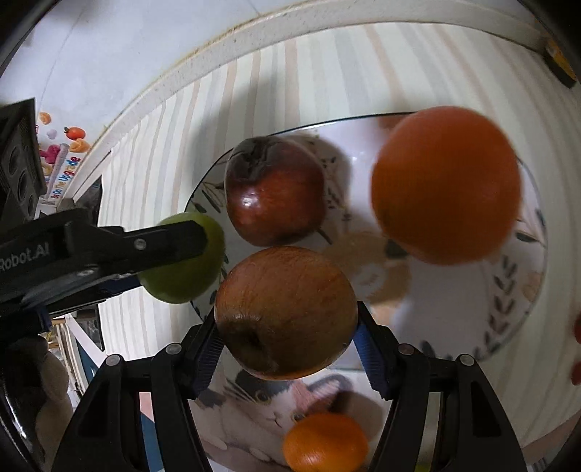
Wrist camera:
Q1. Out of the large orange at (x=445, y=185) and the mat at (x=268, y=411), which is closer in?
(A) the mat
(B) the large orange
A1. (B)

Q2. For the brown-red apple at (x=284, y=312) and the dark red apple at (x=273, y=189), which is farther from the camera?
(A) the brown-red apple
(B) the dark red apple
A2. (B)

Q3. Which one is deeper in the image, the surface at (x=200, y=122) or the surface at (x=379, y=300)?
(A) the surface at (x=379, y=300)
(B) the surface at (x=200, y=122)
A3. (B)

Q4. In this picture, how far from the camera is the surface at (x=169, y=348)?
(A) 6.0 inches
(B) 2.9 inches
A4. (B)

Q5. How much farther into the scene does the surface at (x=339, y=408) lie than the surface at (x=449, y=222)?
(A) 3.1 inches
(B) 5.0 inches
A5. (A)

Q6. Camera distance of the surface at (x=162, y=296)?
(A) 2.6 inches
(B) 1.6 inches
(C) 4.4 inches
(D) 0.9 inches
A6. (C)

Q7. Estimate depth: the surface at (x=441, y=155).
(A) 2.4 inches
(B) 3.8 inches
(C) 6.0 inches
A7. (A)

